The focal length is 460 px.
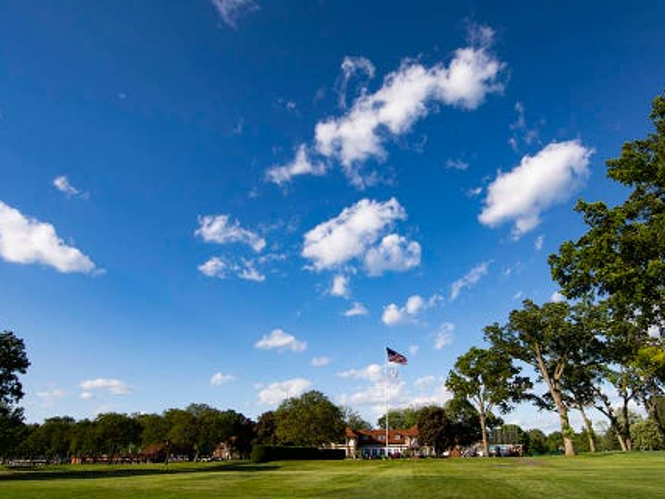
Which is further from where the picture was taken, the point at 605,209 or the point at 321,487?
the point at 605,209

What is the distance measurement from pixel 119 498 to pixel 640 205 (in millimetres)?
25684

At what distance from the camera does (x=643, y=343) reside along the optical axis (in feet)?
73.0

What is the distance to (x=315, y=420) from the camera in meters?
71.2

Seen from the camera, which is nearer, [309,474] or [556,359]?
[309,474]

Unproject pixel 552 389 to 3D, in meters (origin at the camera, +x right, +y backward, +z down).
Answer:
(24.37, -48.35, 15.42)

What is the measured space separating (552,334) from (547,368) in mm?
4972

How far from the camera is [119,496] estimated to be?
53.8ft

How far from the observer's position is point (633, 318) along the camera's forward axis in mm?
23517

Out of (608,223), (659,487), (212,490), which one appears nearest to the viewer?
(659,487)

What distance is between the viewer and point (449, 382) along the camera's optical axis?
60818 mm

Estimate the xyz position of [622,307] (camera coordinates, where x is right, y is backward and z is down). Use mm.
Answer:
(15739, -23213, 3178)

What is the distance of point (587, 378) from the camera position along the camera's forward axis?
52.5 meters

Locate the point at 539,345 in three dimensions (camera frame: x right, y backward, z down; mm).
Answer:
(23920, -50470, 11023)

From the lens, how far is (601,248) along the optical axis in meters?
22.2

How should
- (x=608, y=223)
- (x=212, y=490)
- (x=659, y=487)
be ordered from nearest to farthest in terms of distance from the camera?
(x=659, y=487) < (x=212, y=490) < (x=608, y=223)

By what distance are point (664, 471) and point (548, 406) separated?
1406 inches

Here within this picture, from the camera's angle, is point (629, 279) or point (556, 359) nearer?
point (629, 279)

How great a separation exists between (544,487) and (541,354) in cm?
3963

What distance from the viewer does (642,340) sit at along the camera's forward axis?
2261cm

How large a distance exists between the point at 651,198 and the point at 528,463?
21.2 metres

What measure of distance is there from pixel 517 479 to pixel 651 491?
7.24 metres

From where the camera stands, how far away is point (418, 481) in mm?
19644
